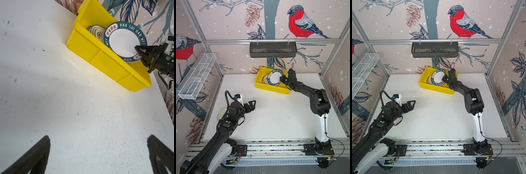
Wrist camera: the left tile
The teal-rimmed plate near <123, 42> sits 42.3 cm from the camera.
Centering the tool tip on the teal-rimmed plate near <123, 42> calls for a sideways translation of 11.3 cm right.
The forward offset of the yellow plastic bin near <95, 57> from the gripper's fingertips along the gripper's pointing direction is 28.8 cm.
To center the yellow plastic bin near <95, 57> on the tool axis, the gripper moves 0.5 cm left and 0.4 cm up.
